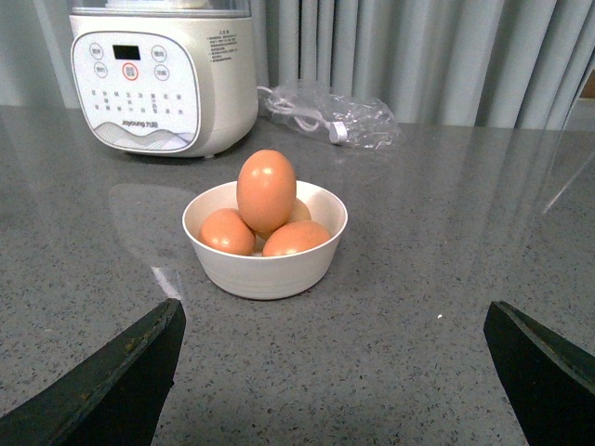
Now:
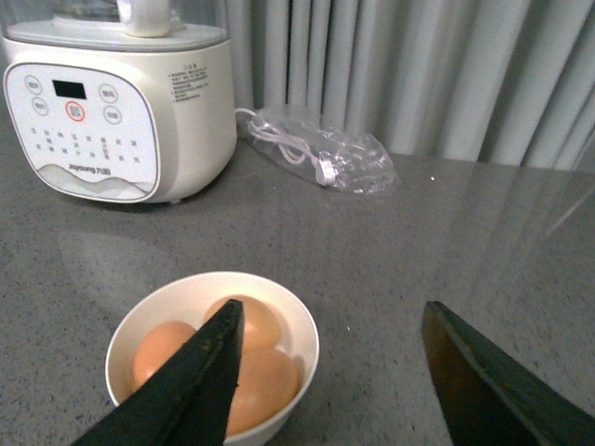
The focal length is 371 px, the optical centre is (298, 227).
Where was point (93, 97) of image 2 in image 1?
[146, 57]
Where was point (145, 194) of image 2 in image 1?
[187, 144]
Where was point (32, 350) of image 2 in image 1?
[112, 246]
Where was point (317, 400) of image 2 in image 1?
[347, 269]
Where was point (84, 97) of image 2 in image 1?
[138, 58]
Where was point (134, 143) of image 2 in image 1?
[179, 97]
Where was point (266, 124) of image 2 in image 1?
[282, 99]
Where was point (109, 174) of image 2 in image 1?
[156, 126]
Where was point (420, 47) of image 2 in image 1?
[417, 23]
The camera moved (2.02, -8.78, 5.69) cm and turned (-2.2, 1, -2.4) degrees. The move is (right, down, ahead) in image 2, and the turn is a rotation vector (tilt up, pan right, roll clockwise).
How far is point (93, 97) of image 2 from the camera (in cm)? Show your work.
Same point in image 1: (146, 57)
Lens distortion: small
Without the rotation = (146, 57) rotated by (2.2, -1, 2.4) degrees = (143, 32)
Parallax in y = 32 − 97 = -65 px
Pixels from centre = 32 − 227 = -195 px
Depth = (focal length × move down − pixels from centre × move ahead) / parallax = (371 × (-8.78) − (-195) × 5.69) / (-65) = (-3257.38 − (-1109.55)) / (-65) = -2147.83 / (-65) = 33.0 cm
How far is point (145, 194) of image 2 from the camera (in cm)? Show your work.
Same point in image 1: (187, 144)
Lens distortion: small
Without the rotation = (187, 144) rotated by (2.2, -1, 2.4) degrees = (183, 124)
Parallax in y = 124 − 194 = -70 px
Pixels from centre = 124 − 227 = -103 px
Depth = (focal length × move down − pixels from centre × move ahead) / parallax = (371 × (-8.78) − (-103) × 5.69) / (-70) = (-3257.38 − (-586.07)) / (-70) = -2671.31 / (-70) = 38.2 cm
